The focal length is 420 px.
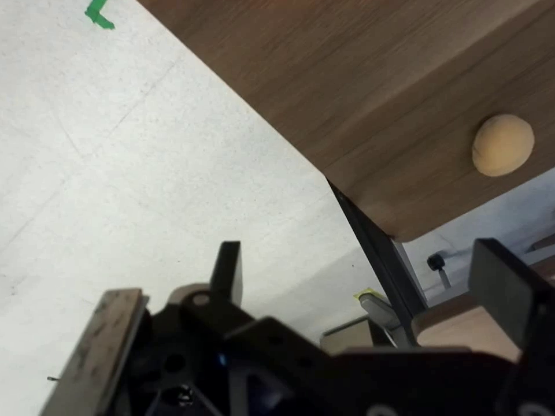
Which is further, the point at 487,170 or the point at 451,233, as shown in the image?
the point at 451,233

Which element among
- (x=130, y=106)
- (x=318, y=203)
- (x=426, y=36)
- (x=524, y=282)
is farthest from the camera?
(x=318, y=203)

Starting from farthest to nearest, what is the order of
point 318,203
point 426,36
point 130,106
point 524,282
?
point 318,203, point 130,106, point 426,36, point 524,282

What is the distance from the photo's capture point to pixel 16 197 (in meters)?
1.34

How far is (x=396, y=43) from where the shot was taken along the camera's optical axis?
30.8cm

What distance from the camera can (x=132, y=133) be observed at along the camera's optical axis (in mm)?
1179

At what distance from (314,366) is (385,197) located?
1.137ft

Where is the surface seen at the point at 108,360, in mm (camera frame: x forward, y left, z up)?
(90, 36, -32)

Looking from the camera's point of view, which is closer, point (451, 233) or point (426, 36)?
point (426, 36)

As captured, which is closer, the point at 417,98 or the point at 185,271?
the point at 417,98

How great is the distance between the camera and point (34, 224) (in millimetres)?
1422

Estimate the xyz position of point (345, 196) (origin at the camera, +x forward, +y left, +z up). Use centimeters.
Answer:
(41.8, -6.7, 1.2)

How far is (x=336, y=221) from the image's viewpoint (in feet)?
4.77

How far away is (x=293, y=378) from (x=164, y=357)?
0.04m

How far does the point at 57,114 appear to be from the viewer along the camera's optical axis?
114.3cm

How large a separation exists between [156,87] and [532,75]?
92.9cm

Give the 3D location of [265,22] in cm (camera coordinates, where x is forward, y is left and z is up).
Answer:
(29.7, 0.8, 13.0)

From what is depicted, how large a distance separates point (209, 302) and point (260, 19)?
24.0 cm

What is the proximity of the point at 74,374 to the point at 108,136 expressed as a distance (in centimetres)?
120.1

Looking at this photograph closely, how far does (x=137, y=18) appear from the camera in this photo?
3.163 ft

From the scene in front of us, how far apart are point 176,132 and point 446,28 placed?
37.93 inches

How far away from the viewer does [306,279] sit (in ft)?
5.55

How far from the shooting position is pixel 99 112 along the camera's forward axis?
113.3 centimetres
